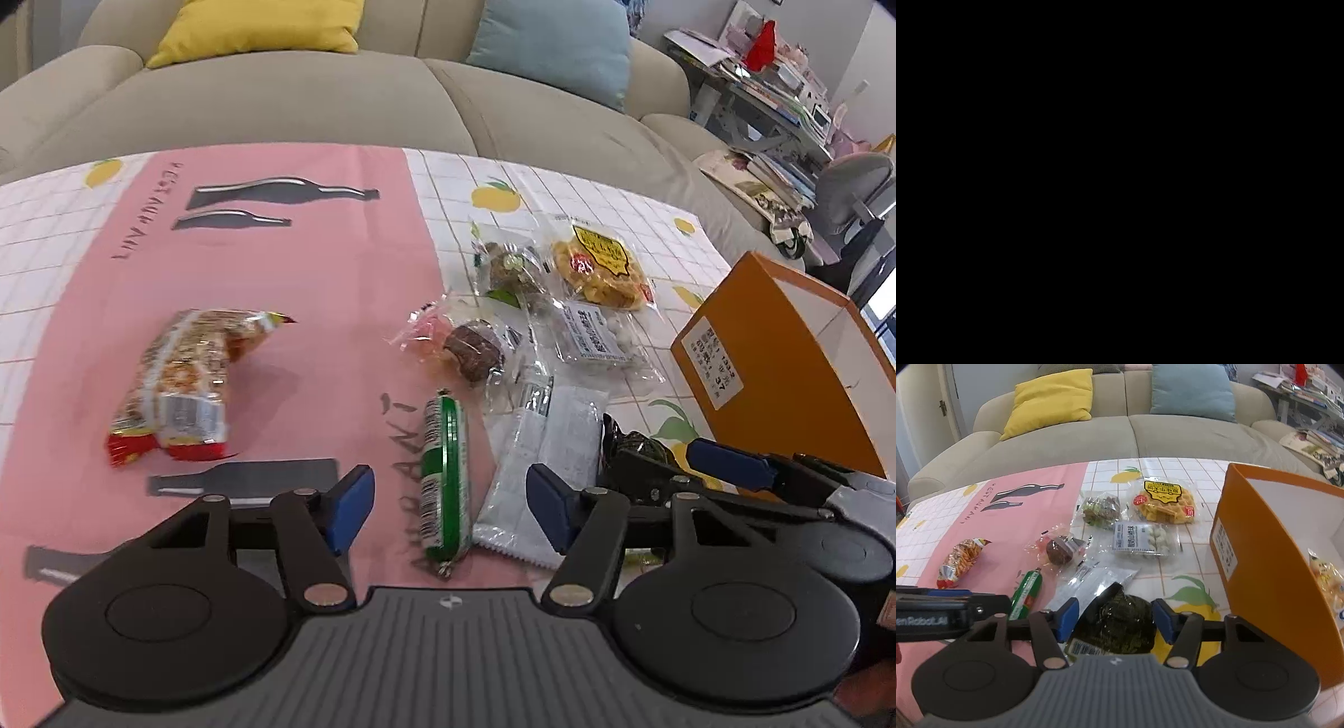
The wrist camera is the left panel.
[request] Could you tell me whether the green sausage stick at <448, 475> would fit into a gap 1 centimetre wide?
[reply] No
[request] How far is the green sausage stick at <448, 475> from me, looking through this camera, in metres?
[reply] 0.185 metres
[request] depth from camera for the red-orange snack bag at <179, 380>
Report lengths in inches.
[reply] 6.0 inches
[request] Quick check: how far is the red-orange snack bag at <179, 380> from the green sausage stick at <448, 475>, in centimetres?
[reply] 12.6 centimetres
